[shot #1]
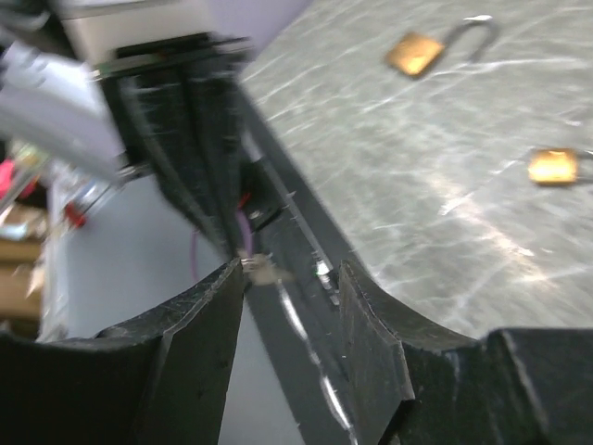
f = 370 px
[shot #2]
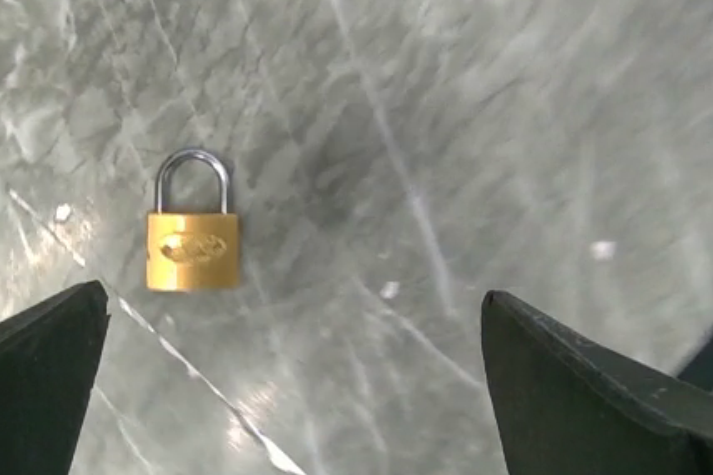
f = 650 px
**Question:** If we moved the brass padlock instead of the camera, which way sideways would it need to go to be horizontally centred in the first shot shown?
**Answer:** left

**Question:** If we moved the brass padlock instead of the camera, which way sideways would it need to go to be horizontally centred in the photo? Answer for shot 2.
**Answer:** right

